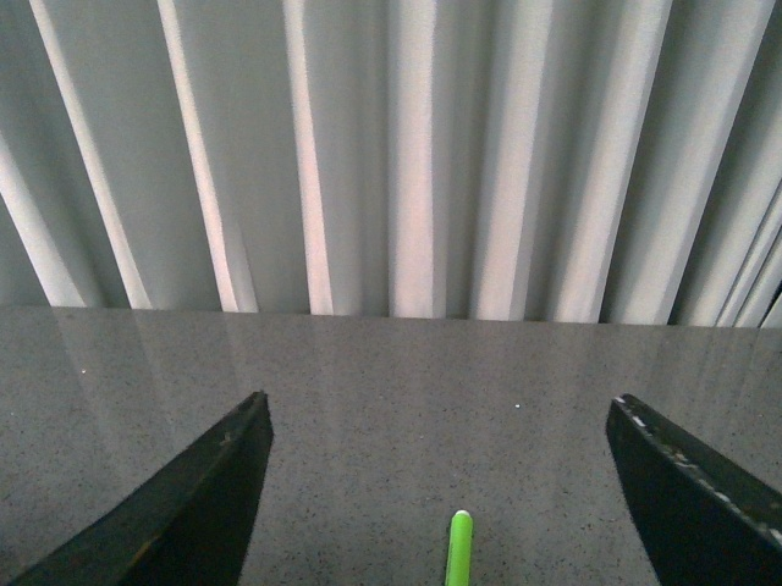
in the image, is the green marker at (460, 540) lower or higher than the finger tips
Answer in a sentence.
The green marker at (460, 540) is lower in the image.

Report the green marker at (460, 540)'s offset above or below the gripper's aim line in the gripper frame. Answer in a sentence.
In the gripper's own frame, the vertical correction needed to align with the green marker at (460, 540) is 26.7 centimeters down.

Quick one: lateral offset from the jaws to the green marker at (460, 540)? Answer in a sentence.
With respect to the gripper tips, the lateral displacement of the green marker at (460, 540) is 4.3 centimeters to the right.

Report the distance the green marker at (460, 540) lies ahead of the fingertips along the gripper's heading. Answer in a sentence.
The remaining forward travel before the fingers are even with the green marker at (460, 540) is 14.7 centimeters.

